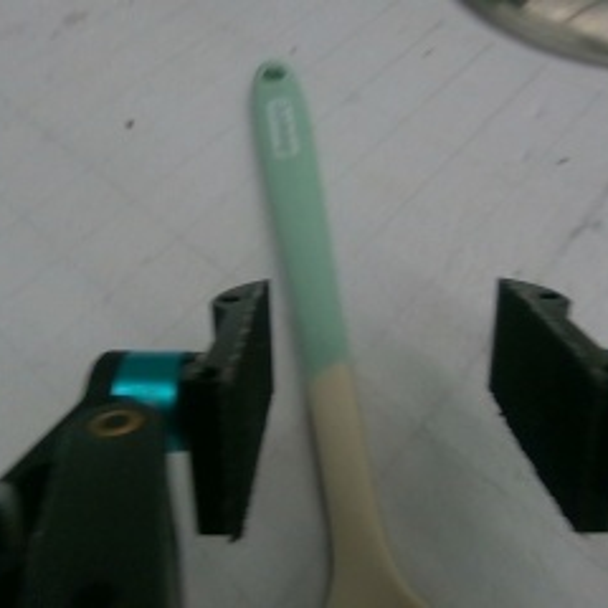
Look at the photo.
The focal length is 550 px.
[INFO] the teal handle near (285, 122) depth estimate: 6in
